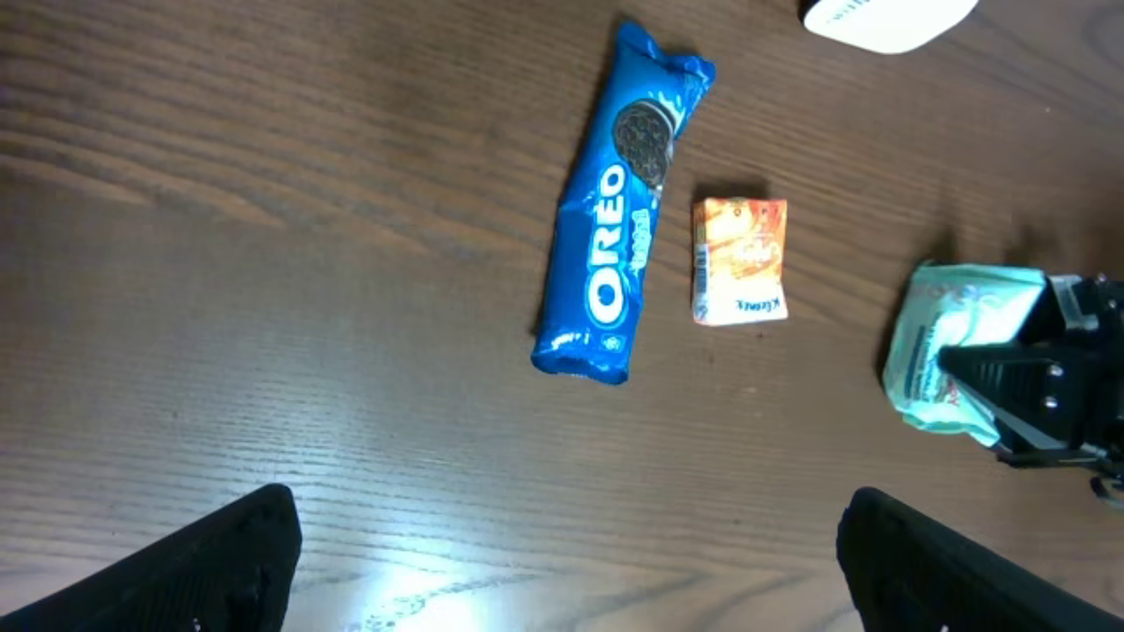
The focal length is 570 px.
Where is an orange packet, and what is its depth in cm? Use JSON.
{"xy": [740, 225], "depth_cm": 33.1}
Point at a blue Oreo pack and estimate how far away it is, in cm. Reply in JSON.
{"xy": [661, 81], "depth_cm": 31.2}
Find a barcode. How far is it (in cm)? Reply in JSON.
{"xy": [699, 248], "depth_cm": 33.8}
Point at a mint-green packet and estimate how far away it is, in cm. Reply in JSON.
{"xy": [970, 301], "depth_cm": 37.6}
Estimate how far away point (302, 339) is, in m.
0.298
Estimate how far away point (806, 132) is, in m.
0.373
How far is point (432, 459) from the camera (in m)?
0.323
